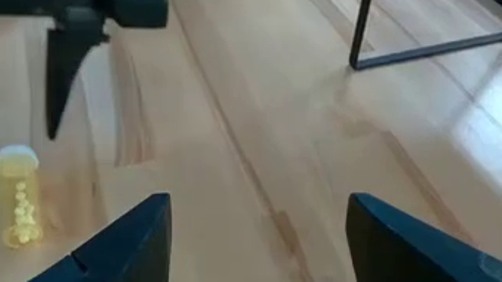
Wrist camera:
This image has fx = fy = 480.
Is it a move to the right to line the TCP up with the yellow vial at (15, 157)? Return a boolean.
false
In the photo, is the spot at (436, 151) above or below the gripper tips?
above
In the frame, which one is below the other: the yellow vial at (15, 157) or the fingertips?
the fingertips
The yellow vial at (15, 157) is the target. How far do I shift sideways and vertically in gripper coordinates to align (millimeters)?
145 mm to the left, 64 mm down
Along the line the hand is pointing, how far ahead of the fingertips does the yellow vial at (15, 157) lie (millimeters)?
182 mm
